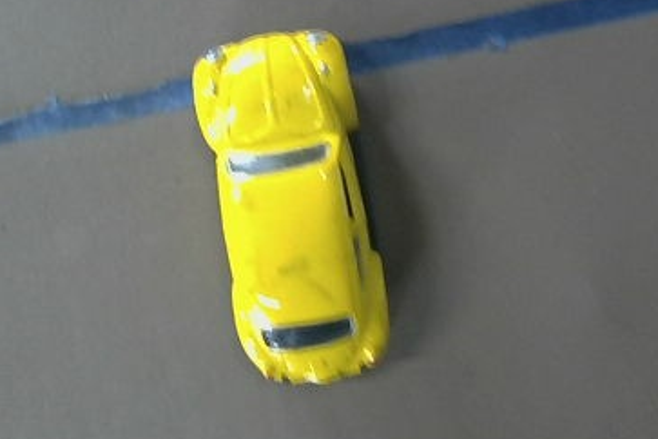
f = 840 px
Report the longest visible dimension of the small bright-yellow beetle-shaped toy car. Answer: 10.6 cm
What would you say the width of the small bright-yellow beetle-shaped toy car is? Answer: 4.1 cm
